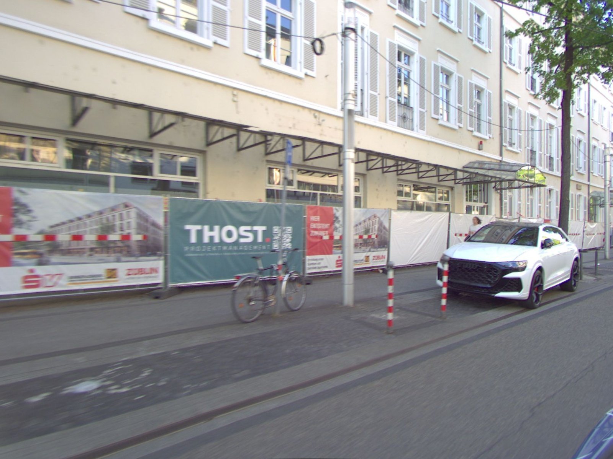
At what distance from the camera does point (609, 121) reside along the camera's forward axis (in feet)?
103

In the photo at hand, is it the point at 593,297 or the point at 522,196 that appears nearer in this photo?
the point at 593,297

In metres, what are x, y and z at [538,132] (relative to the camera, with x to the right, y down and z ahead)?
(13.57, -5.49, 21.96)

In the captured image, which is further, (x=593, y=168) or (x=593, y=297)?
(x=593, y=168)

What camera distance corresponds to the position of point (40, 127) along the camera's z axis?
7.07 metres

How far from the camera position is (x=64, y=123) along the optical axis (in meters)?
7.22

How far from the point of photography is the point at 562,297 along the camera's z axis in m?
8.64

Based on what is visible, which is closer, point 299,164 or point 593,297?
point 593,297

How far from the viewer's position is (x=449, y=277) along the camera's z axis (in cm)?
662

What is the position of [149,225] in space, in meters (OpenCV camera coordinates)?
(-3.15, -0.08, 7.71)

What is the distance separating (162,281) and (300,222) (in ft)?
11.9

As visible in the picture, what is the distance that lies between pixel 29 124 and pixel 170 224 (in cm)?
295

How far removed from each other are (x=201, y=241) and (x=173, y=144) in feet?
7.18

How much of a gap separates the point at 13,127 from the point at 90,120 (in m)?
1.22

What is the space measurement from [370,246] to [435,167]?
550cm

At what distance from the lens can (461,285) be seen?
8.04 meters

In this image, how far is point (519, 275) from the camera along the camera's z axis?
285 inches

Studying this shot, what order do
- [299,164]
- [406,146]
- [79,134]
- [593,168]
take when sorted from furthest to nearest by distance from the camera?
[593,168] > [406,146] > [299,164] > [79,134]

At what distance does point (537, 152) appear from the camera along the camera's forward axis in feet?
72.0

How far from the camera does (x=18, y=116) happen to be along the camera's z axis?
22.3 ft

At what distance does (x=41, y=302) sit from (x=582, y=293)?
1152cm

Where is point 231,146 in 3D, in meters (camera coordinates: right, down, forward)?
(-1.85, -1.98, 9.42)

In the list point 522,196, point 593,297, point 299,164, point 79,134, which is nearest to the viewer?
point 79,134
